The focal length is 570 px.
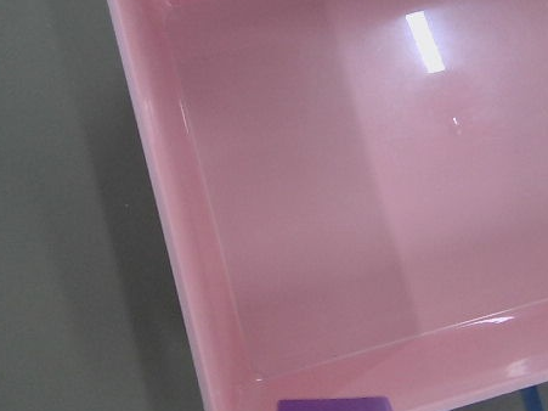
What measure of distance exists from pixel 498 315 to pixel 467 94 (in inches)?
5.13

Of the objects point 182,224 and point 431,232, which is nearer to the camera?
point 182,224

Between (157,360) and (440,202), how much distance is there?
186 mm

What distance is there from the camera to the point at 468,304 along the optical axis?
32.0cm

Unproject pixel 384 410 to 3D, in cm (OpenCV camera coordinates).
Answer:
(2.6, 4.8, 13.0)

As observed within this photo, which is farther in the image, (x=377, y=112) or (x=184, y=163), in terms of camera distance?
(x=377, y=112)

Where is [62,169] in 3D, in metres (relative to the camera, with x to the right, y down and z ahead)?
(-0.121, -0.021, 0.331)

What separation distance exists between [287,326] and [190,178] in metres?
0.100

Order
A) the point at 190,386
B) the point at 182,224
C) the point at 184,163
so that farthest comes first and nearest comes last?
the point at 190,386
the point at 184,163
the point at 182,224

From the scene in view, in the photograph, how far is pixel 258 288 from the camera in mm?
322

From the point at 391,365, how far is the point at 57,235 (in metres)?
0.200

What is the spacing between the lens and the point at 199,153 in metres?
0.329

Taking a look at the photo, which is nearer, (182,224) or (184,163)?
(182,224)

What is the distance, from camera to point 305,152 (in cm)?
32.8

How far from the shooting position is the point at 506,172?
12.86 inches

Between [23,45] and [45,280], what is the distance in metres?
0.137

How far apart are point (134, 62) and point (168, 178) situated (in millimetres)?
50

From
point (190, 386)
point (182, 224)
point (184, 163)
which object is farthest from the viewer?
point (190, 386)

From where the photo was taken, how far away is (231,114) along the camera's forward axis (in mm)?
331

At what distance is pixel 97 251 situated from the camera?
32.6 cm

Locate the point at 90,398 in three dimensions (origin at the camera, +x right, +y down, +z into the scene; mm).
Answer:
(-103, 108, 320)

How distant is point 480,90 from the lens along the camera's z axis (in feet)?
1.085

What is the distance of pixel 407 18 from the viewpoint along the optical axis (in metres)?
0.335
